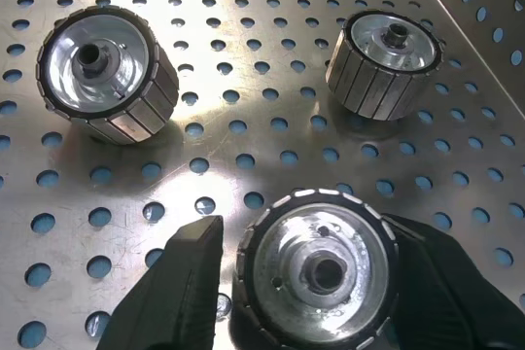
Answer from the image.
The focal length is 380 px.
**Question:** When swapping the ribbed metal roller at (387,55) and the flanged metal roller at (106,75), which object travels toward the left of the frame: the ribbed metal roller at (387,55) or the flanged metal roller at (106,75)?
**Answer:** The ribbed metal roller.

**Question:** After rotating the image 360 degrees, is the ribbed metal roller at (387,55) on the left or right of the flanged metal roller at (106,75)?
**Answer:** Right.

